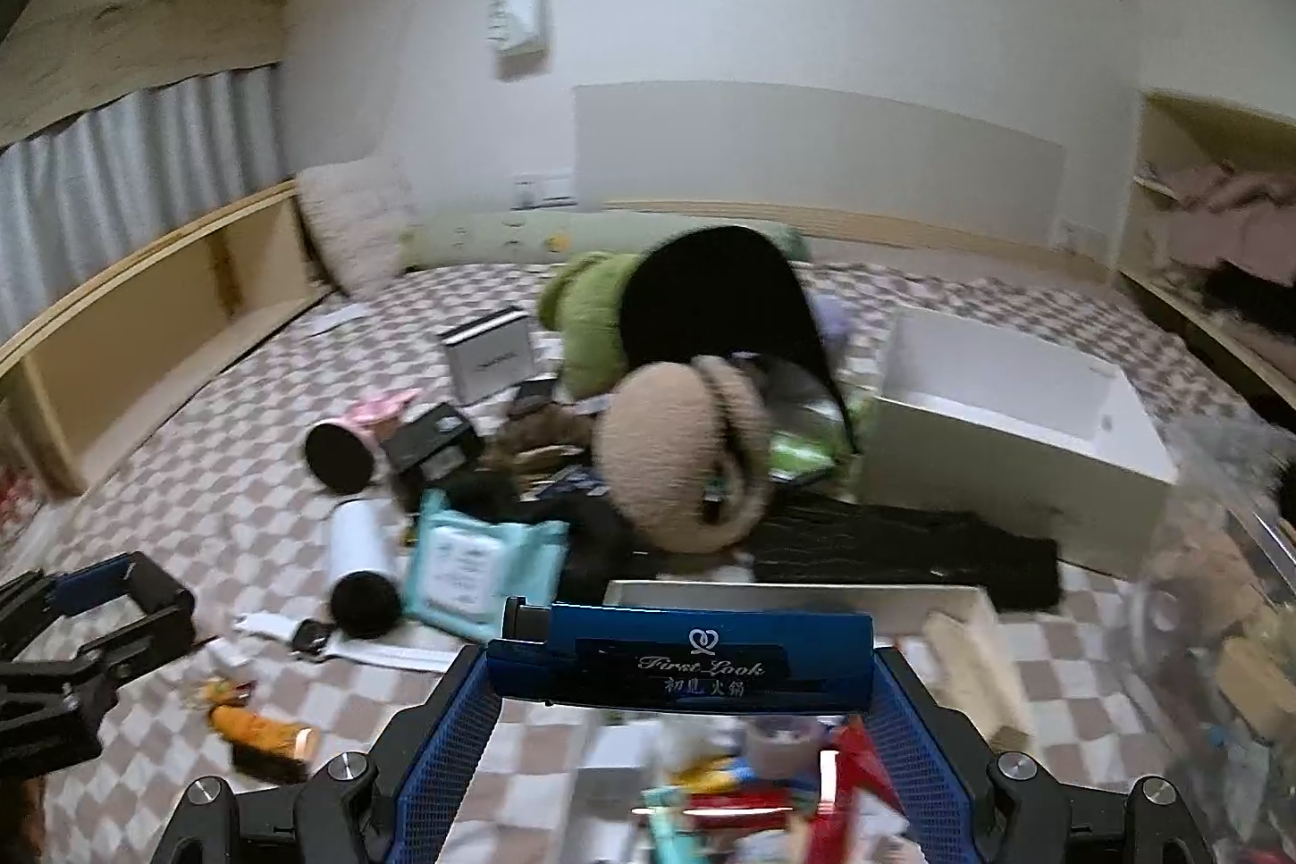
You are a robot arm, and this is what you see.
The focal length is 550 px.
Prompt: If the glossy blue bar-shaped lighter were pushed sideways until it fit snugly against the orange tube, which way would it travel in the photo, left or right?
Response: left

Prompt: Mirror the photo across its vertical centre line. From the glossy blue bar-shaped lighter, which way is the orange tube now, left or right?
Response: right

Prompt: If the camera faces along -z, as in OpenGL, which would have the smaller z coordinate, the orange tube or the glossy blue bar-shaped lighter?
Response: the orange tube

